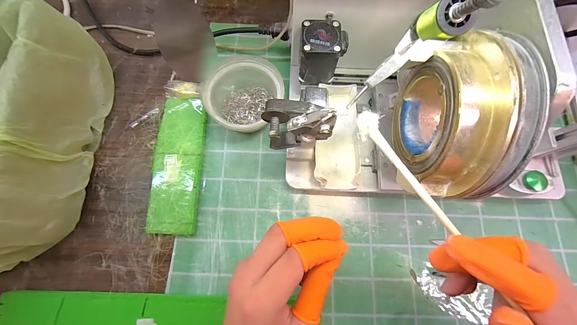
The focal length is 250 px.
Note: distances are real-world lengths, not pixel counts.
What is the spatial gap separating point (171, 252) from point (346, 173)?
9.05 inches

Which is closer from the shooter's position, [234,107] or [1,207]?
[1,207]

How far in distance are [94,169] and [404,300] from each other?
40.9 centimetres

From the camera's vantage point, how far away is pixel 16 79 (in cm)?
24.0

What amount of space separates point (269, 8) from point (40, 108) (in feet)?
1.09

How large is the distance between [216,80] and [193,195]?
145mm

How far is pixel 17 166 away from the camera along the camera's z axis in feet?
0.78

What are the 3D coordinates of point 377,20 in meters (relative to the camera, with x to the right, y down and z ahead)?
(0.097, -0.154, 0.272)

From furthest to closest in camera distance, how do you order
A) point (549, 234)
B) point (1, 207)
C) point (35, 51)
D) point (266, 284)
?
point (549, 234)
point (35, 51)
point (1, 207)
point (266, 284)

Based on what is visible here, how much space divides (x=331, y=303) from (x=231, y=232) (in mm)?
142

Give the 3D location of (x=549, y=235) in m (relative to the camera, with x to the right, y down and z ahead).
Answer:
(0.324, 0.090, 0.312)

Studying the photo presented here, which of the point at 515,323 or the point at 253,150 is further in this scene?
the point at 253,150

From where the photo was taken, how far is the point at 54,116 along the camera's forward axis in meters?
0.28

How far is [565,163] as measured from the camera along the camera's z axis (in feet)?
1.12

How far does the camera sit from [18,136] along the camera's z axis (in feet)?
0.79

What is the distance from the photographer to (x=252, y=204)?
0.32 m

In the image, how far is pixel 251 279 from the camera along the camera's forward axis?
186 mm

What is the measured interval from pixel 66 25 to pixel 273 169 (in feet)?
0.98

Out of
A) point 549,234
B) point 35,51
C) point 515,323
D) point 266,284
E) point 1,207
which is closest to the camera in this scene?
point 515,323

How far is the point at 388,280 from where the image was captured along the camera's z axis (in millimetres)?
295

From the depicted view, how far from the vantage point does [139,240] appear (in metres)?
0.30

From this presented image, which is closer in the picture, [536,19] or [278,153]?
[536,19]

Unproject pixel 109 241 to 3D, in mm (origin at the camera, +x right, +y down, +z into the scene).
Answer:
(-211, 93, 296)
